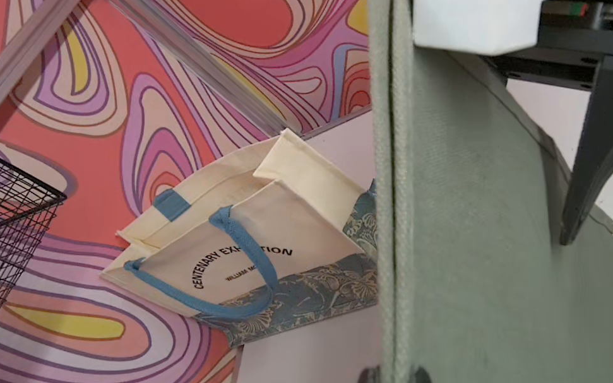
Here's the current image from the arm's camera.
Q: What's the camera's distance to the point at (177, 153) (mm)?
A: Around 812 mm
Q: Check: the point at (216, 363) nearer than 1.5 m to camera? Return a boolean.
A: True
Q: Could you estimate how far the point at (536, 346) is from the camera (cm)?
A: Around 13.5 cm
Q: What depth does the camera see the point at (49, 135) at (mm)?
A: Around 669 mm
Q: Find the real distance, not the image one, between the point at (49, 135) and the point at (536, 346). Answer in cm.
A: Around 69.4 cm
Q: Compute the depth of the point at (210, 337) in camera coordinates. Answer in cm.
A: Around 76.6 cm
